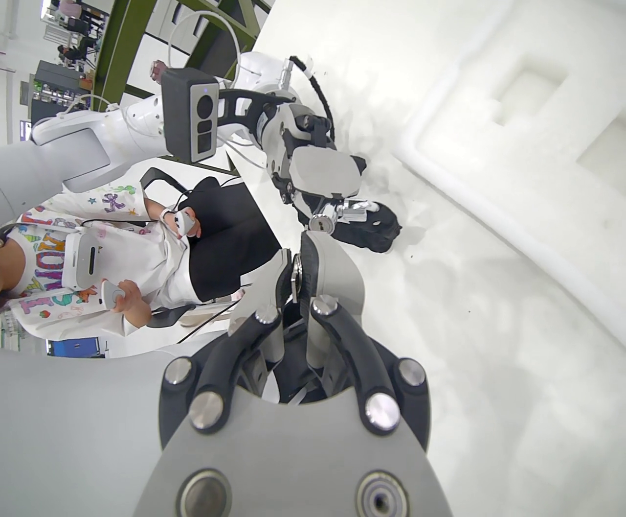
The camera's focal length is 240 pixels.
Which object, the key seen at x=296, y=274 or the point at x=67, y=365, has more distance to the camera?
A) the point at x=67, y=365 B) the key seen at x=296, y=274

A

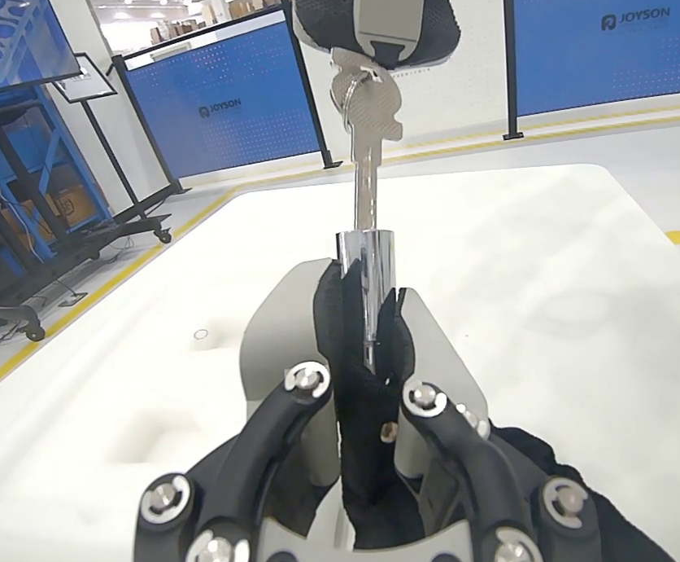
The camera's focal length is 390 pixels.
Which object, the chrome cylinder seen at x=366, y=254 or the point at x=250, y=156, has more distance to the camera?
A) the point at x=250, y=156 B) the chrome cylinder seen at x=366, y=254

A

